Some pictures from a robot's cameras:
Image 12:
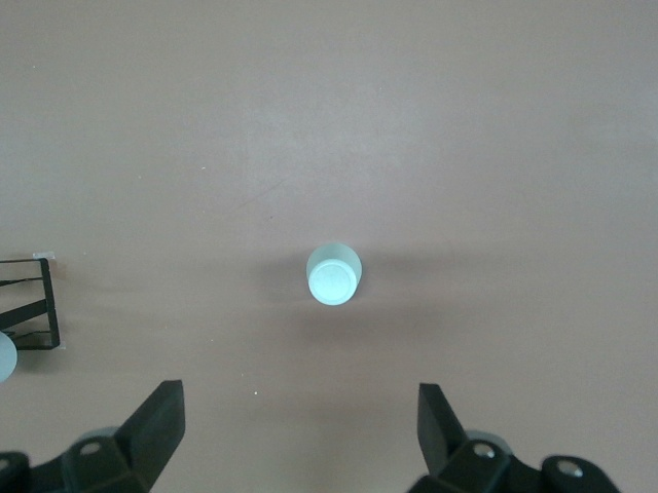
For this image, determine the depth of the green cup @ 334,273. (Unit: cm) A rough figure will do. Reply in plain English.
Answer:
45 centimeters from the camera.
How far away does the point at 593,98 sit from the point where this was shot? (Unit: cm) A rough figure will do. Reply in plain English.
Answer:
About 51 centimeters.
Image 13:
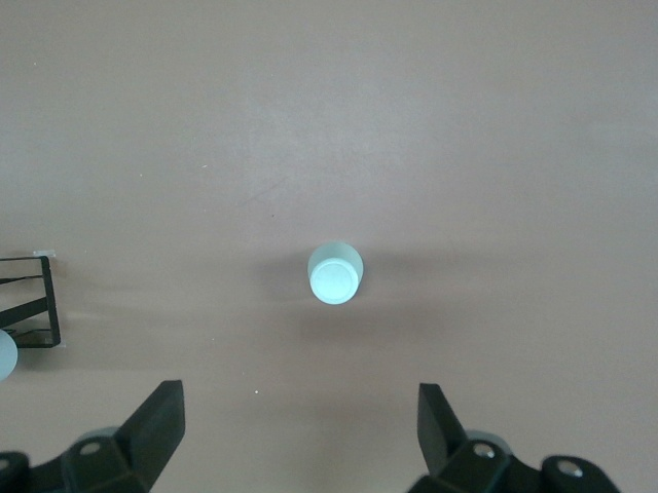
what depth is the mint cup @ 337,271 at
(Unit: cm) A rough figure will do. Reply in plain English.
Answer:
I'd estimate 45 centimeters.
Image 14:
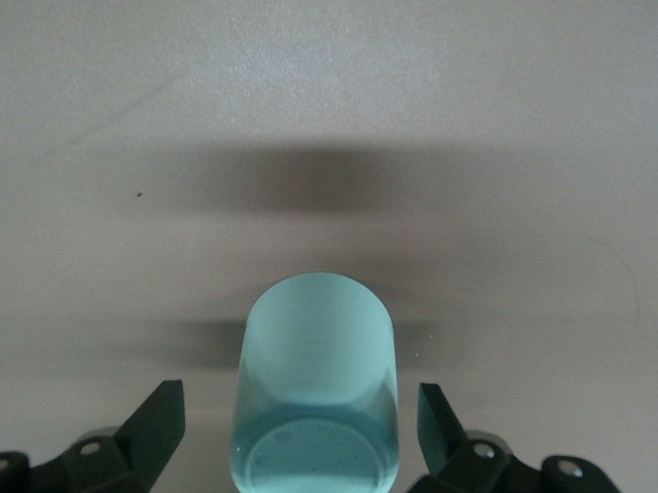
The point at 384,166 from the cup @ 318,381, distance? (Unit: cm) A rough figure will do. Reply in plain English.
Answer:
They're about 10 centimeters apart.
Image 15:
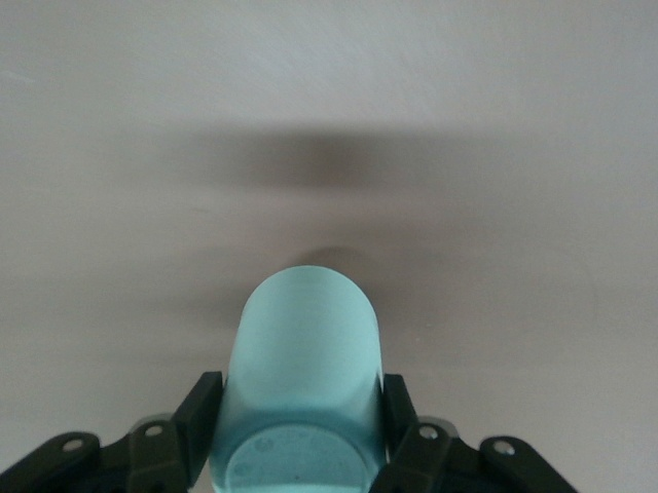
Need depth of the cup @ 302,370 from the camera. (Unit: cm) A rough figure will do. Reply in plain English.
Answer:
That's 12 centimeters.
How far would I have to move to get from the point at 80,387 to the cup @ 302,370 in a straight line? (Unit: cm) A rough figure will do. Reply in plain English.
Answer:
~22 centimeters
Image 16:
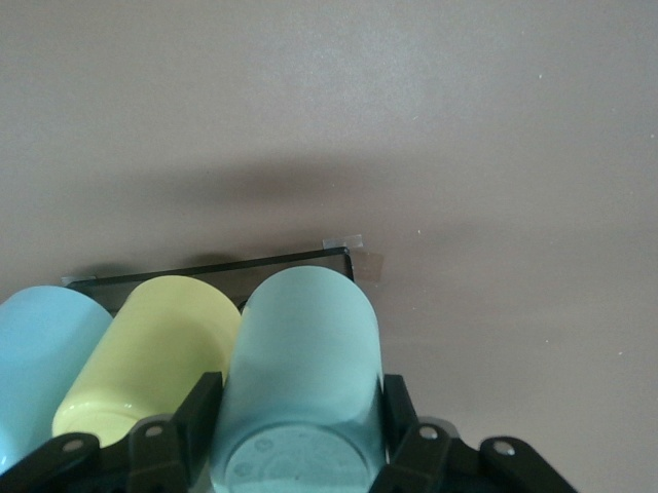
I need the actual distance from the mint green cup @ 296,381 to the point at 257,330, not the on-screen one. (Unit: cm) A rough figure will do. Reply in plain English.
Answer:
About 4 centimeters, straight-line.
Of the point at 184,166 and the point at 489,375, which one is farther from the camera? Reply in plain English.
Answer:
My answer is the point at 489,375.
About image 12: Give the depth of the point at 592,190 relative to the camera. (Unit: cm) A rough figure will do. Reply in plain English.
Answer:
The camera is 53 centimeters from the point at 592,190.
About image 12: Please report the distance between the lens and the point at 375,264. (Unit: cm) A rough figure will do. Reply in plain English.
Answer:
55 centimeters or so.
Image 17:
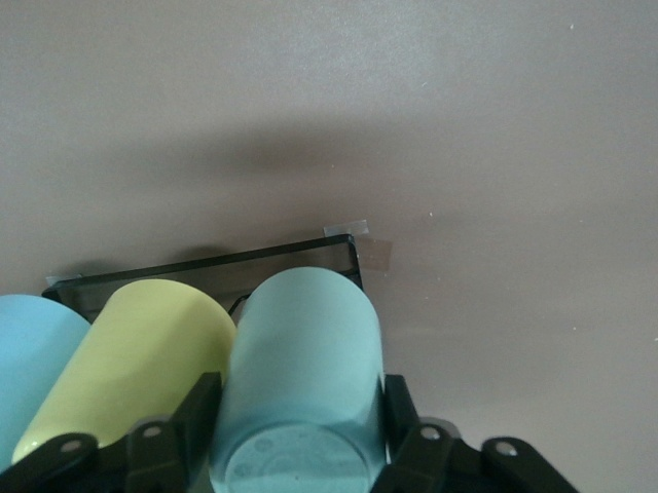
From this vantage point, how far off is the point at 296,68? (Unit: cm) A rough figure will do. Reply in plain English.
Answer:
Roughly 24 centimeters.
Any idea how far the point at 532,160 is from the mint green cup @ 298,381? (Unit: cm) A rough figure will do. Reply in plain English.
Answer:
I get 22 centimeters.
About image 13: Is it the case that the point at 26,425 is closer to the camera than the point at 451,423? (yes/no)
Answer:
no
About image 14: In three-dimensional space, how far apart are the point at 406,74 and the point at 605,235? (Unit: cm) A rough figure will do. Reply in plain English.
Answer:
12 centimeters
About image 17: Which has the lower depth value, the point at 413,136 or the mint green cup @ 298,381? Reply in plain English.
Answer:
the mint green cup @ 298,381
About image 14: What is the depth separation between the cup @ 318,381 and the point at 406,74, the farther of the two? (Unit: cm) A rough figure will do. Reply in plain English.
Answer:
Looks like 5 centimeters.
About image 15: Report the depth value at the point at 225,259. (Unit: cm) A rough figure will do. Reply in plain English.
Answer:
Somewhere near 24 centimeters.
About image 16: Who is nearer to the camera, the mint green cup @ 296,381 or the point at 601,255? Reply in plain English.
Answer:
I'd say the mint green cup @ 296,381.
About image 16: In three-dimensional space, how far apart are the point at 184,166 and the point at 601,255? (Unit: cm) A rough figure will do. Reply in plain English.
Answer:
Best guess: 33 centimeters.
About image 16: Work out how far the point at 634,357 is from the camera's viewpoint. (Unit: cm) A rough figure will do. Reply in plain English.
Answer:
Around 34 centimeters.
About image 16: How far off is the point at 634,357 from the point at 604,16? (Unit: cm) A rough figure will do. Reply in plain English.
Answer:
~27 centimeters
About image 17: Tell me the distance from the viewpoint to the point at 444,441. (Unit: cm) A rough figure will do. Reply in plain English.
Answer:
Estimated at 11 centimeters.
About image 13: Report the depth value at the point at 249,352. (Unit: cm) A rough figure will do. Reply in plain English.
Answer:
Roughly 57 centimeters from the viewpoint.
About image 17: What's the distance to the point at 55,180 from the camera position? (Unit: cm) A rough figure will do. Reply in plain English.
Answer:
Roughly 26 centimeters from the viewpoint.
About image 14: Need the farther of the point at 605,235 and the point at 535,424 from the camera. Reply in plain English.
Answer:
The point at 535,424, I'd say.
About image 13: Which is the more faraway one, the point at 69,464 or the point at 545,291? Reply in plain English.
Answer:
The point at 545,291 is more distant.
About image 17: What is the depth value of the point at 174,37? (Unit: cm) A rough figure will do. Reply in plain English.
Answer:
The camera is 23 centimeters from the point at 174,37.
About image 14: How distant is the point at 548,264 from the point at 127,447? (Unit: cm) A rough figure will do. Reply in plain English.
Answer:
Approximately 19 centimeters.
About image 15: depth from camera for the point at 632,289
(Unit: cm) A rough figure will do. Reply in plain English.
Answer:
The point at 632,289 sits about 24 centimeters away.
